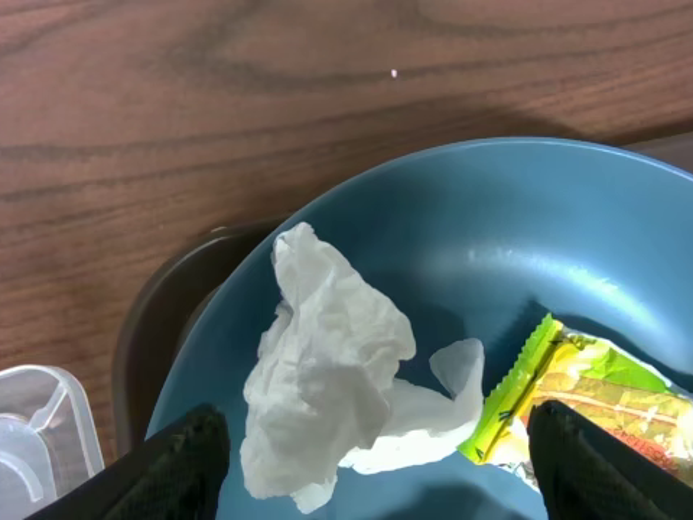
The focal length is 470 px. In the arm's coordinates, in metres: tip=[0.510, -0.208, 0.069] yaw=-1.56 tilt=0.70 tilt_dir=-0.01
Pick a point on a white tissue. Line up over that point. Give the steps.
White tissue: pixel (337, 416)
Going straight down, the gripper lands at: (369, 422)
Offset right in the image ≈ -0.007 m
Offset up in the image ≈ 0.001 m
Image right, in the arm's axes = (cos(yaw), sin(yaw)) = (cos(-1.56), sin(-1.56)) = (0.011, -1.000)
Image up, in the arm's axes = (-sin(yaw), cos(yaw)) = (1.000, 0.011)
Move = offset right × image right + offset up × image up = -0.007 × (0.011, -1.000) + 0.001 × (1.000, 0.011) = (0.001, 0.007) m
Goal = tip + move = (0.510, -0.208) + (0.001, 0.007) = (0.511, -0.201) m
Distance to move = √(0.001² + 0.007²) = 0.007 m
Already lined up (within 0.02 m)? 0.007 < 0.02, so yes
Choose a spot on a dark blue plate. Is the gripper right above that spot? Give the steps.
Dark blue plate: pixel (497, 230)
Going straight down, the gripper lands at: (369, 422)
Offset right in the image ≈ 0.044 m
Offset up in the image ≈ 0.059 m
Image right, in the arm's axes = (cos(yaw), sin(yaw)) = (cos(-1.56), sin(-1.56)) = (0.011, -1.000)
Image up, in the arm's axes = (-sin(yaw), cos(yaw)) = (1.000, 0.011)
Move = offset right × image right + offset up × image up = 0.044 × (0.011, -1.000) + 0.059 × (1.000, 0.011) = (0.059, -0.043) m
Goal = tip + move = (0.510, -0.208) + (0.059, -0.043) = (0.569, -0.251) m
Distance to move = √(0.059² + (-0.043)²) = 0.073 m
Lined up (within 0.02 m)? 0.073 ≥ 0.02, so no
